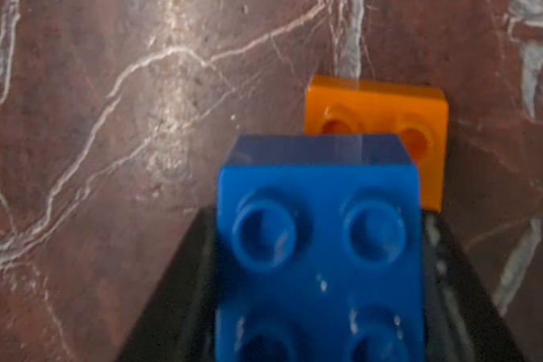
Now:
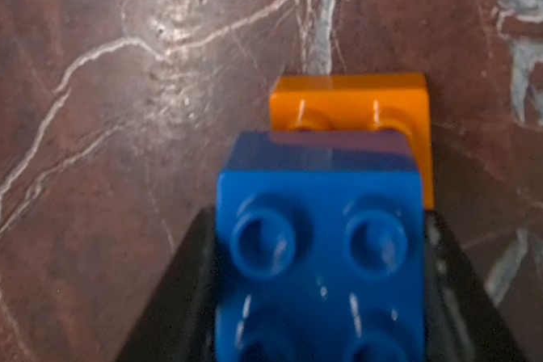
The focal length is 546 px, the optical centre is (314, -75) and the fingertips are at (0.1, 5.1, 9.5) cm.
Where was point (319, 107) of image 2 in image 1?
[349, 106]
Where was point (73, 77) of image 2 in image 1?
[124, 83]
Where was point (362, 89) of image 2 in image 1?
[386, 91]
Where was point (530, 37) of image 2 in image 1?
[537, 40]
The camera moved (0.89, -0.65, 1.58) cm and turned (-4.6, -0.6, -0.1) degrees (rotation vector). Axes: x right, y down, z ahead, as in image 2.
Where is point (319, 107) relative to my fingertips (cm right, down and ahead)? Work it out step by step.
Same point in image 1: (349, 106)
Lens distortion: small
With the camera's turn undone = (349, 106) rotated by (4.6, 0.6, 0.1) degrees = (354, 59)
Disparity in y = 59 - 107 = -48 px
Pixels from centre = 59 - (-75) = 134 px
Depth = (focal length * move down - pixels from centre * move ahead) / disparity = (546 * (-0.65) - 134 * 1.58) / (-48) = (-354.9 - 211.72) / (-48) = -566.62 / (-48) = 11.8 cm
Right of the camera ≈ 0.1 cm
Down from the camera ≈ 3.7 cm
From the fingertips = (right, down, depth) - fingertips = (0.1, 3.7, 11.8) - (0.1, 5.1, 9.5) = (0.0, -1.4, 2.3) cm
Would closing now pinch that exact spot? no
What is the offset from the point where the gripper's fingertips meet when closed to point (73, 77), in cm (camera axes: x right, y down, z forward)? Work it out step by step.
Same point in image 1: (124, 83)
Lens distortion: small
With the camera's turn undone = (124, 83) rotated by (4.6, 0.6, 0.1) degrees = (134, 36)
Disparity in x = 134 - 73 = 61 px
Pixels from centre = 134 - 314 = -180 px
Depth = (focal length * move right - pixels from centre * move ahead) / disparity = (546 * 0.89 - (-180) * 1.58) / 61 = (485.94 - (-284.4)) / 61 = 770.34 / 61 = 12.6 cm
Right of the camera ≈ -5.6 cm
Down from the camera ≈ 3.3 cm
From the fingertips = (right, down, depth) - fingertips = (-5.6, 3.3, 12.6) - (0.1, 5.1, 9.5) = (-5.7, -1.8, 3.1) cm
Would closing now pinch that exact spot? no
